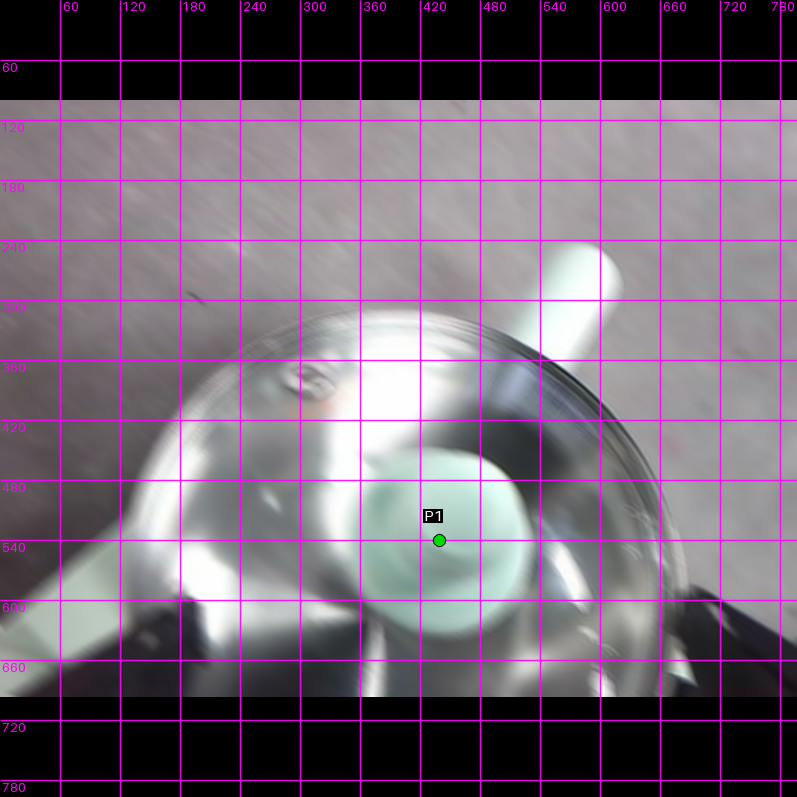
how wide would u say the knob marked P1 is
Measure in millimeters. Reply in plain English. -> A grasp on the knob marked P1 requires a jaw opening of about 50 mm.
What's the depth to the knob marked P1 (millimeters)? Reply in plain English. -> The knob marked P1 lies at roughly 171 mm from the camera.
